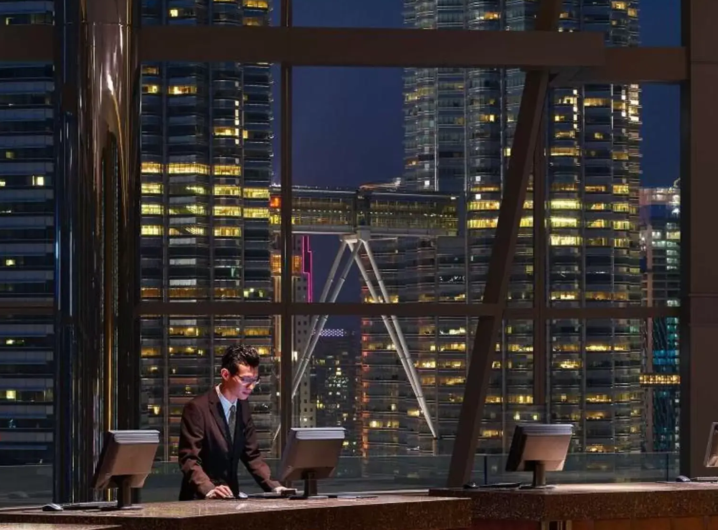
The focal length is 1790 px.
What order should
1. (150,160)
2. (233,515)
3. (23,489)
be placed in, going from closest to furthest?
(233,515)
(23,489)
(150,160)

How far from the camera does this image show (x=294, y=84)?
13004 millimetres

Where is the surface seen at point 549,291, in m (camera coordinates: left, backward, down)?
(-1.41, -13.25, 0.20)

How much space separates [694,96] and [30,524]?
717 centimetres

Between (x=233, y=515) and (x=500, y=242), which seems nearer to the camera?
(x=233, y=515)

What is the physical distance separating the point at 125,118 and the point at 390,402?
3.54 meters

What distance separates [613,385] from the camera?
43.7ft

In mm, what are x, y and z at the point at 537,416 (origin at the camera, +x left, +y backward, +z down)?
(-1308, -13098, 1111)

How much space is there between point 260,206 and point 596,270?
2.55 metres

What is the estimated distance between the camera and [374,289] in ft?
43.4

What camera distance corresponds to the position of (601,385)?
43.7 feet

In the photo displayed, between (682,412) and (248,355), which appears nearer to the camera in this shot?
(248,355)

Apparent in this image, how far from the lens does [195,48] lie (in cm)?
1243

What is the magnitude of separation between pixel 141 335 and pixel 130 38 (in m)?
2.62

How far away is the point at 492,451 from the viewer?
1320 cm

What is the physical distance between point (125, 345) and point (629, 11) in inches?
196

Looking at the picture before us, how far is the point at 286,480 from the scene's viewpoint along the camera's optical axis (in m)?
8.90

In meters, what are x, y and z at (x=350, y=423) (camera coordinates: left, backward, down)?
(0.06, -13.47, 1.19)

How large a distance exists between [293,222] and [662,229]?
278cm

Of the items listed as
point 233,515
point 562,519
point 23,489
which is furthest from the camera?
point 23,489

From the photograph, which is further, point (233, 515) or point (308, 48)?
point (308, 48)

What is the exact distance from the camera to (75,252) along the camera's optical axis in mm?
11000

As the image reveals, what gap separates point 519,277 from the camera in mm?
13450
